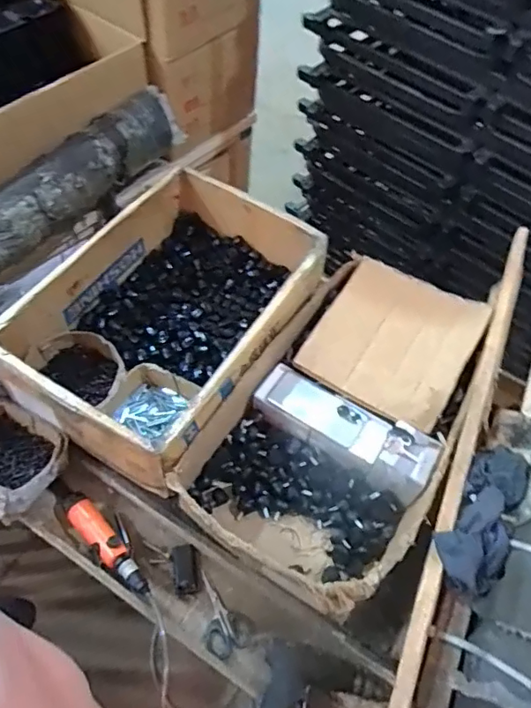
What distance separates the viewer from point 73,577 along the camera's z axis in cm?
143.1

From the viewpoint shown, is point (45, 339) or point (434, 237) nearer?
point (45, 339)

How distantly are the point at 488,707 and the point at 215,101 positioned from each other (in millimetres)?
1330

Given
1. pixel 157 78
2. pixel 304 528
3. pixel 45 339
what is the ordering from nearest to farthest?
pixel 304 528, pixel 45 339, pixel 157 78

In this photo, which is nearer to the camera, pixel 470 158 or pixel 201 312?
pixel 201 312

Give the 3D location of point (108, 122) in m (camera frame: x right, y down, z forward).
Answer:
(-0.329, -0.488, 1.153)

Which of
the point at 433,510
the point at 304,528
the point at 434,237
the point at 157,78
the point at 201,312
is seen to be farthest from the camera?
the point at 434,237

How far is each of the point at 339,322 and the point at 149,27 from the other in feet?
2.299

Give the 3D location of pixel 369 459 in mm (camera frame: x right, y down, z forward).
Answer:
(167, 171, 875)

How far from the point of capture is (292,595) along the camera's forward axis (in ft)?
2.689

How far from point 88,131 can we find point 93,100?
67 mm

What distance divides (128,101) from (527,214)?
0.960 meters

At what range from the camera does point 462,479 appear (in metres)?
0.755

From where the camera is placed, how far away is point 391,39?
58.16 inches

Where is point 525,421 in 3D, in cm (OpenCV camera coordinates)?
(41.5, 10.7, 86.0)

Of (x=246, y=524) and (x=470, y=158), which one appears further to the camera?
(x=470, y=158)

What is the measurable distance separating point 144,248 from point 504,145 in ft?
2.809

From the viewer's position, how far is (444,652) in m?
0.651

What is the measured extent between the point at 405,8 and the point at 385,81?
8.35 inches

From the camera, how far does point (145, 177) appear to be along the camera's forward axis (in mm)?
1369

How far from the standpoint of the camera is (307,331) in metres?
1.004

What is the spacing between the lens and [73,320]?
0.988 m

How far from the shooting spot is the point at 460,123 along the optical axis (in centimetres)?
127.6
